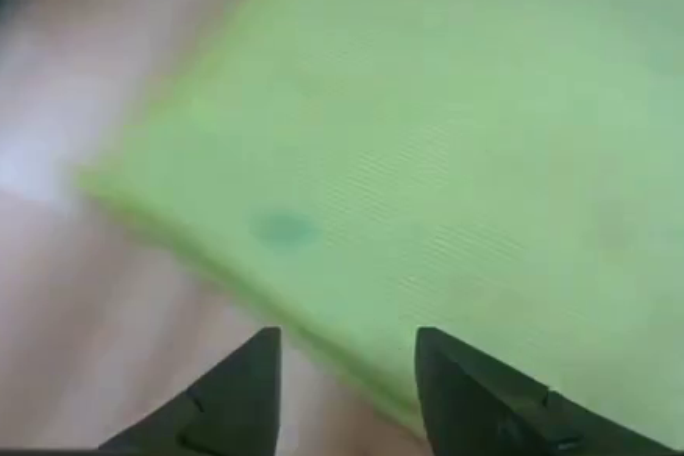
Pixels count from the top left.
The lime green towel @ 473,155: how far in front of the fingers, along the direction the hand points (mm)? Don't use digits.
Forty-four millimetres
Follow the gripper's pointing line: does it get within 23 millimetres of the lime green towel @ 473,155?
No
